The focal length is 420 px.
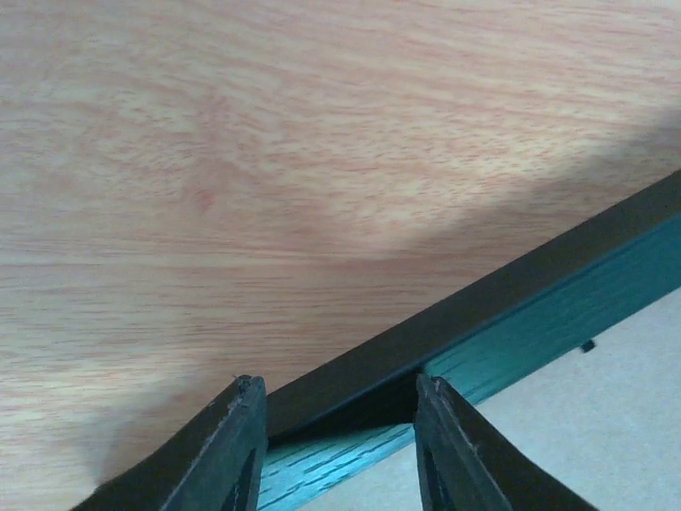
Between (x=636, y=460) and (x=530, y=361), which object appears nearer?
(x=530, y=361)

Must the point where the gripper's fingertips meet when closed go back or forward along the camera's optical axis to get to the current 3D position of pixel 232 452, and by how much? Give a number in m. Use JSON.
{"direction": "back", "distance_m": 0.020}

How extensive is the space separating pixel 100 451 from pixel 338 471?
68 mm

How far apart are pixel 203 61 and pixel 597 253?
110mm

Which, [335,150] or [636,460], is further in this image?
[636,460]

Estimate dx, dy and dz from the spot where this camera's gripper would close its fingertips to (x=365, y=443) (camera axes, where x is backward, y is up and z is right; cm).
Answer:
(0.0, -1.0, 0.6)

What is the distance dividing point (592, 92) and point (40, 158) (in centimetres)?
15.3

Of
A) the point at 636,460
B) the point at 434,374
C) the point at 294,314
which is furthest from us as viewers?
the point at 636,460

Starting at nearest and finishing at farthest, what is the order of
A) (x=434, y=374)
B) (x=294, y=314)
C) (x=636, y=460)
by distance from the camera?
(x=434, y=374) < (x=294, y=314) < (x=636, y=460)

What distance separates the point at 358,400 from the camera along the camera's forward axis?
3.67 inches

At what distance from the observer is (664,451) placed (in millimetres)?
141

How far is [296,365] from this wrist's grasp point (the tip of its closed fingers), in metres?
0.026

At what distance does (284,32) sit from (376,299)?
76mm

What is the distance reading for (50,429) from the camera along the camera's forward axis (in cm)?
11.0

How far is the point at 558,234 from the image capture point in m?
0.126

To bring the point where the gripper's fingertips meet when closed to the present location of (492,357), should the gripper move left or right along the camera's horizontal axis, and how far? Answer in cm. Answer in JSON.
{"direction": "right", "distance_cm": 3.6}

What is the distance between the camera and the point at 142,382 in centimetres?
11.2

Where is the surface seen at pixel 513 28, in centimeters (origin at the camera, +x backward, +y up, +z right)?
(-11.7, 6.3, 5.0)

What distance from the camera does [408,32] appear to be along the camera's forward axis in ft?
0.368

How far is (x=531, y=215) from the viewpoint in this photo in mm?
124

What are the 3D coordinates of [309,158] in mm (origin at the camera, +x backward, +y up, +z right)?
(-112, 25, -8)

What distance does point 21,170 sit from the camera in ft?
0.333

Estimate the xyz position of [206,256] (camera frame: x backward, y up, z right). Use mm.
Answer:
(-111, -1, -35)

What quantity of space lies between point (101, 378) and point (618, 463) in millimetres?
165

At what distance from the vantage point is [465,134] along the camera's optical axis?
11.8 centimetres

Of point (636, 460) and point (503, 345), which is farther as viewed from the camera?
point (636, 460)
